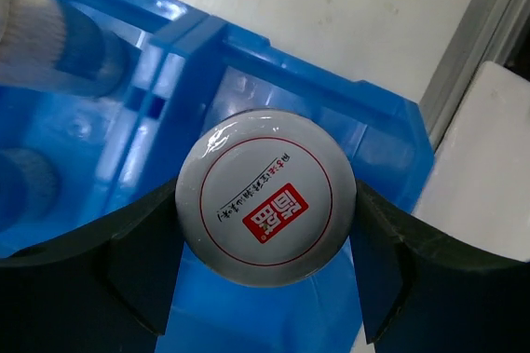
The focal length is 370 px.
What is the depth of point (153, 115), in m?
0.19
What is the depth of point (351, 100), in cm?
25.4
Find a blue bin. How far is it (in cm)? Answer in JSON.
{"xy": [201, 70], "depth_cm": 22.0}
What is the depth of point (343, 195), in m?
0.12
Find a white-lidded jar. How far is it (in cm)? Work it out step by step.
Pixel: (265, 188)
Edge pixels: (176, 198), (355, 198)
Size in the image = 355 - 176 = 179 px
Real size ≈ 5.8 cm
Depth = focal length · real size / size in the image = 370 · 5.8 / 179 = 12.0 cm
